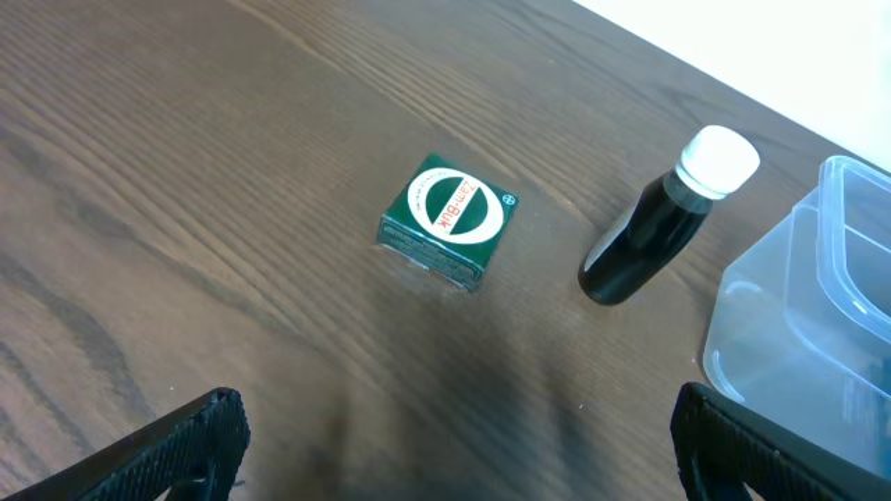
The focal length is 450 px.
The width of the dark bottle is 3.3 centimetres.
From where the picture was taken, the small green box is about 25.1 centimetres away.
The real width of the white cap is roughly 3.3 centimetres.
